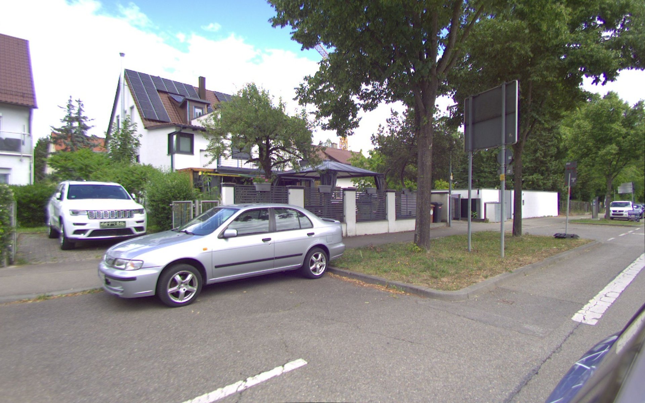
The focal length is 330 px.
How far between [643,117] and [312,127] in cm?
2554

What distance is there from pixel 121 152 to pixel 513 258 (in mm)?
15979

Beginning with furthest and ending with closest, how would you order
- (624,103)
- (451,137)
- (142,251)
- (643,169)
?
1. (643,169)
2. (624,103)
3. (451,137)
4. (142,251)

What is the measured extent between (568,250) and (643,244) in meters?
4.94

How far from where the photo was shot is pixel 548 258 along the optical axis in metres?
7.96

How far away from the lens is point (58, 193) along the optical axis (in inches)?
356

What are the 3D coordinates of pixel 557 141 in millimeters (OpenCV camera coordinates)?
(26208, -5896, 36480)

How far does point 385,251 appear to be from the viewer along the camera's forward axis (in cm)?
812

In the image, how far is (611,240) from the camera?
492 inches

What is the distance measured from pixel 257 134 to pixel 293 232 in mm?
5346

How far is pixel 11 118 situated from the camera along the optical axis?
1738 cm

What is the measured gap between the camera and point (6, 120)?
56.6ft

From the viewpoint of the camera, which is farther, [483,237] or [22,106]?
[22,106]

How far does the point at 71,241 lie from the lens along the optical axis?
8238 mm

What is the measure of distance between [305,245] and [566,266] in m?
6.06

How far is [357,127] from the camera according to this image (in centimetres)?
1176

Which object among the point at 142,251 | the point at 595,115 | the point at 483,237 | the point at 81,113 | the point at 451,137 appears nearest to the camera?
the point at 142,251

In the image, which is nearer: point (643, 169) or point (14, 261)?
point (14, 261)

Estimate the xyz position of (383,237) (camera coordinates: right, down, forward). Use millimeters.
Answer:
(2331, 1374, 11959)

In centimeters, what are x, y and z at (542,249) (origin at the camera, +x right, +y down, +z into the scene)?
(627, 138, 932)

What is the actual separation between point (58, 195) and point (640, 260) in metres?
15.9

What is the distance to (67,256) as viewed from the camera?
24.2 ft

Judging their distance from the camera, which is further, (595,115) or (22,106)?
(595,115)
